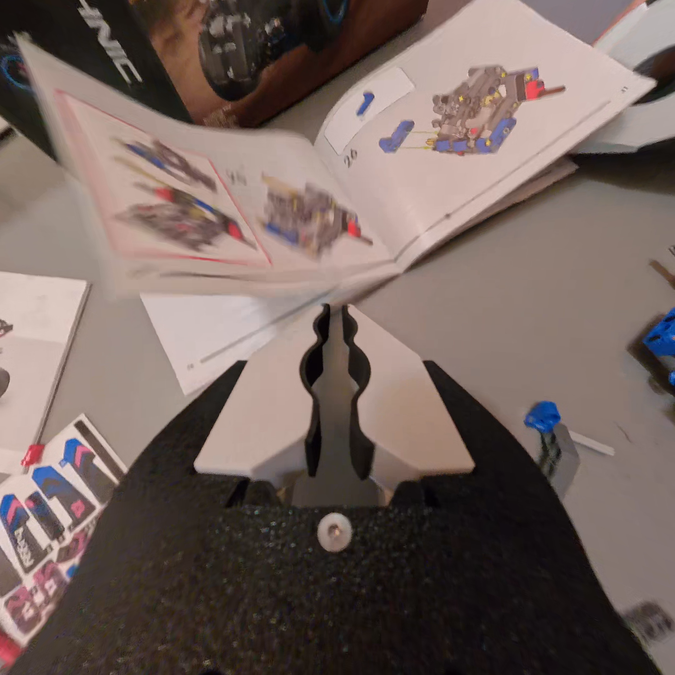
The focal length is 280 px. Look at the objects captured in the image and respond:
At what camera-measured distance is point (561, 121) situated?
137 mm

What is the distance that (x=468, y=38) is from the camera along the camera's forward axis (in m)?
0.152

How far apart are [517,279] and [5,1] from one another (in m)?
0.238

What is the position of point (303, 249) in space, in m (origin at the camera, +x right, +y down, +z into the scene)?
(-0.017, -0.044, 0.141)

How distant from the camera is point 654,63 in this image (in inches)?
5.71

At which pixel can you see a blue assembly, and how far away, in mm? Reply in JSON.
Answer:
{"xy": [661, 339], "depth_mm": 131}

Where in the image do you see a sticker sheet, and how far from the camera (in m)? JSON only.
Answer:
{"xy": [47, 511], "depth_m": 0.138}

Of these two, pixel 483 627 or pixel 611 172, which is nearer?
pixel 483 627

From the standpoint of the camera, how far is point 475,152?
0.147 m

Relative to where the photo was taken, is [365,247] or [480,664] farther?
[365,247]

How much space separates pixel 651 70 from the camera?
0.146 meters

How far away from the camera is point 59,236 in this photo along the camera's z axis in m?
0.173

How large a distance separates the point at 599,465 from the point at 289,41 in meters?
0.276

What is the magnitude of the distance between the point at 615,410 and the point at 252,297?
199 millimetres

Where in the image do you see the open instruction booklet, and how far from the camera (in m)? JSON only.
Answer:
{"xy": [475, 128], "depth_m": 0.147}

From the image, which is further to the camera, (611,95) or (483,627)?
(611,95)

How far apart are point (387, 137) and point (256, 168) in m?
0.075

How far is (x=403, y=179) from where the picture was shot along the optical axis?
0.507 ft

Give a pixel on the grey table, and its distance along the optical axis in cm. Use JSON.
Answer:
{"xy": [511, 310], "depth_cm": 15.7}

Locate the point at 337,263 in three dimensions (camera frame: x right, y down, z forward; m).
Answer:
(0.000, -0.040, 0.152)

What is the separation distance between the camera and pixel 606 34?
132mm
